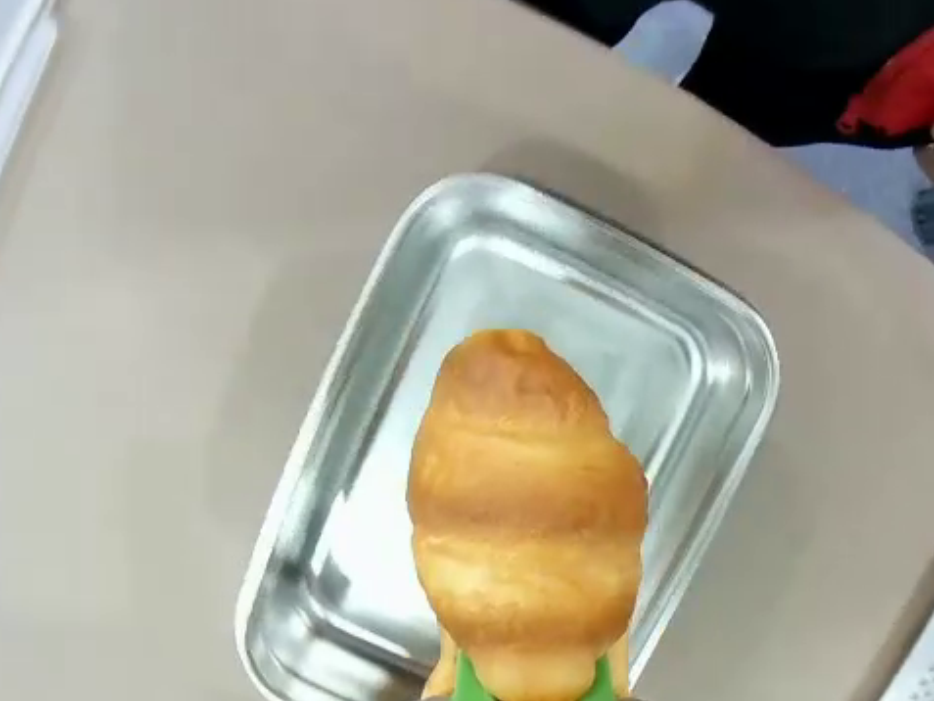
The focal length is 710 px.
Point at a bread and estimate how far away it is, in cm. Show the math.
Position in the image: (527, 498)
Edges: (435, 611), (631, 611)
Size in pixels = 631 − 435 = 196 px
Real size ≈ 3.4 cm
Distance from the camera = focal length × real size ÷ size in pixels = 710 × 3.4 ÷ 196 = 12.3 cm
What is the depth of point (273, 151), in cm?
23.8
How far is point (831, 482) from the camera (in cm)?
27.5
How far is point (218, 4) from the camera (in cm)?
22.3
